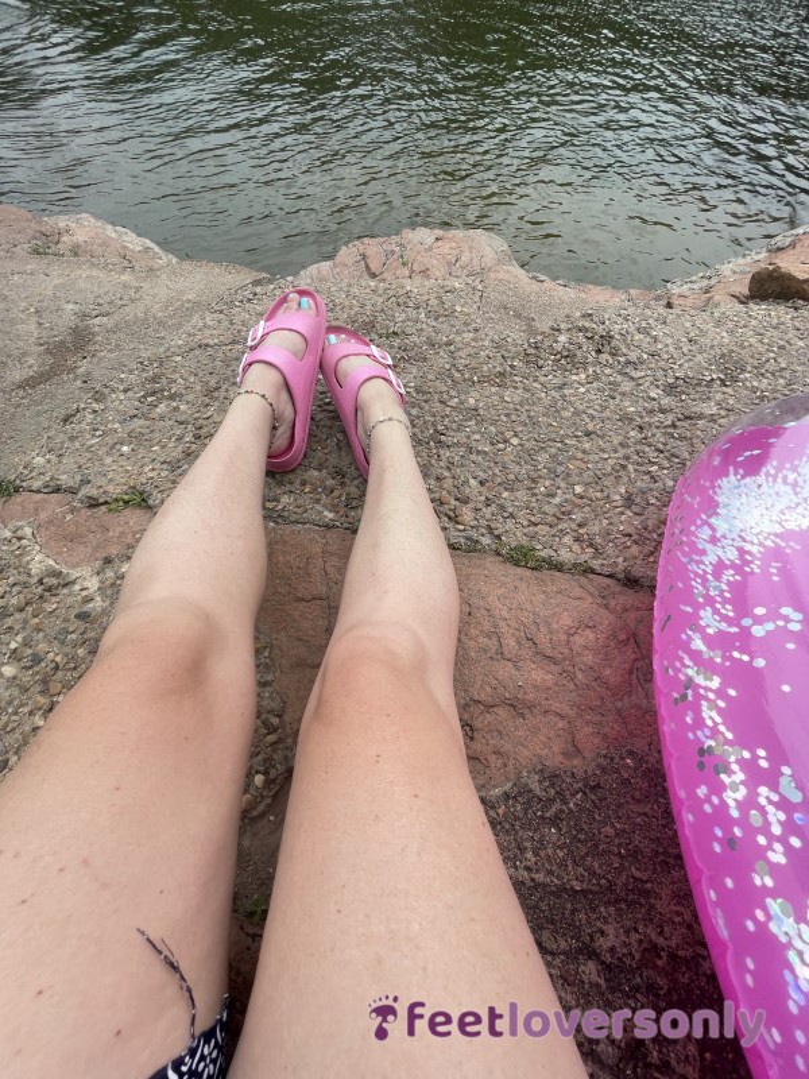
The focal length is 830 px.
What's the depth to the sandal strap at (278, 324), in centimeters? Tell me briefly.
From where the picture was taken, the sandal strap at (278, 324) is about 102.5 cm away.

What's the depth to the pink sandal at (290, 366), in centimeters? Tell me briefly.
From where the picture was taken, the pink sandal at (290, 366) is about 94.8 cm away.

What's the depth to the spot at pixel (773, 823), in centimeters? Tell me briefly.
From where the picture was taken, the spot at pixel (773, 823) is about 52.8 cm away.

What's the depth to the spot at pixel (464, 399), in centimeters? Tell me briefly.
From where the picture was taken, the spot at pixel (464, 399) is about 103.7 cm away.

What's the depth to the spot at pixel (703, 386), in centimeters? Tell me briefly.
From where the picture was taken, the spot at pixel (703, 386) is about 106.9 cm away.

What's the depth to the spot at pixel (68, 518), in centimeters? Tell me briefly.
From where the picture was taken, the spot at pixel (68, 518) is about 88.6 cm away.

